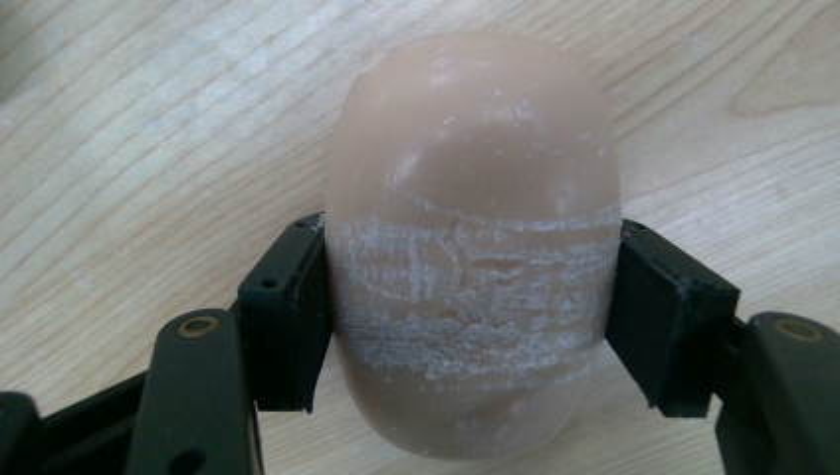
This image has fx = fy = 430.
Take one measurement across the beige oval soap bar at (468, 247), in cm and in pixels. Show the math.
Physical size ≈ 5.2 cm
Opposite edges: (327, 247), (617, 247)
Size in pixels = 617 − 327 = 290 px
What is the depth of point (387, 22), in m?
0.09
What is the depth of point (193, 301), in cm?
10.9
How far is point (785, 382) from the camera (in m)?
0.06
